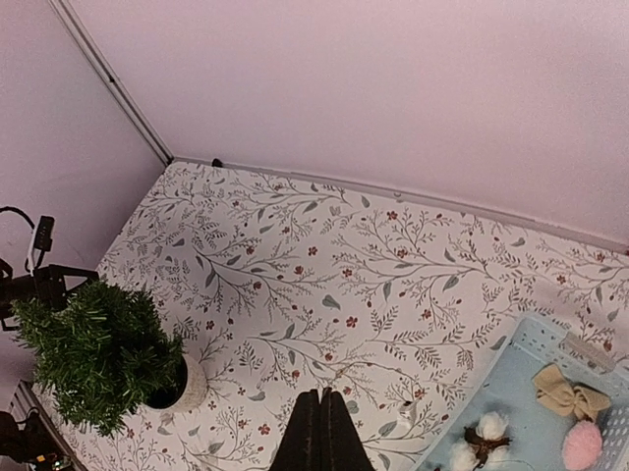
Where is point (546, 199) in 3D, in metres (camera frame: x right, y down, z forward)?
(0.363, -0.054, 0.439)

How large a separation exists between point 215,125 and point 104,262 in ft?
1.368

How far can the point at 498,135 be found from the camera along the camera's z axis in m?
0.400

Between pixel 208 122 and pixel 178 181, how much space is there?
0.186m

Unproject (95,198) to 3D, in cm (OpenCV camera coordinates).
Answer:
(-54.9, -8.8, 71.0)

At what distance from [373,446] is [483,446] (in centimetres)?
13.8

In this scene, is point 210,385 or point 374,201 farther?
point 374,201

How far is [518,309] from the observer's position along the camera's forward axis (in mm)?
409

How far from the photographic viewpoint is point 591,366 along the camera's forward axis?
29.5cm

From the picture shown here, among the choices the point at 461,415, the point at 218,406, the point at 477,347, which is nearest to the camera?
the point at 461,415

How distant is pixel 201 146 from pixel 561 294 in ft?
2.608

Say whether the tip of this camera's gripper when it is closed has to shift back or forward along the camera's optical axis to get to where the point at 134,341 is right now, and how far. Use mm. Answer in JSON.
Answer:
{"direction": "forward", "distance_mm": 224}

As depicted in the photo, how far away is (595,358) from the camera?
275 millimetres

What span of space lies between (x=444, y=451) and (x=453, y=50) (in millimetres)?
488

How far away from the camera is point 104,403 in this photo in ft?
0.881

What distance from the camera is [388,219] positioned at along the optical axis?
21.75 inches

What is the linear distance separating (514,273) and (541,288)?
0.160 ft

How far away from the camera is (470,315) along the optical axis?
0.426 m

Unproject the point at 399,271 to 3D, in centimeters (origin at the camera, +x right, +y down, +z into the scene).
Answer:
(12.7, 5.7, 49.5)

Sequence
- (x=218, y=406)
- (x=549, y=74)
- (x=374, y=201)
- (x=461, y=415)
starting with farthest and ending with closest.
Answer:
(x=374, y=201), (x=218, y=406), (x=461, y=415), (x=549, y=74)

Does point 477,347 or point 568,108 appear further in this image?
point 477,347

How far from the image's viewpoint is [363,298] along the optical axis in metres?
0.486

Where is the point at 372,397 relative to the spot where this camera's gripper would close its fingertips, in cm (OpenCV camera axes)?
(7.4, 16.4, 30.8)

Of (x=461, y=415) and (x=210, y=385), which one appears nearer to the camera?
(x=461, y=415)

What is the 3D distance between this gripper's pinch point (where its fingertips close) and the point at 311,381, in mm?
375

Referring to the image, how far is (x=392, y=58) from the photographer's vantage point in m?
0.380

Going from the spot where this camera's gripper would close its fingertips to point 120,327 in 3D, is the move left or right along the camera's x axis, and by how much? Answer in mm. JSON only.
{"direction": "left", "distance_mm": 210}
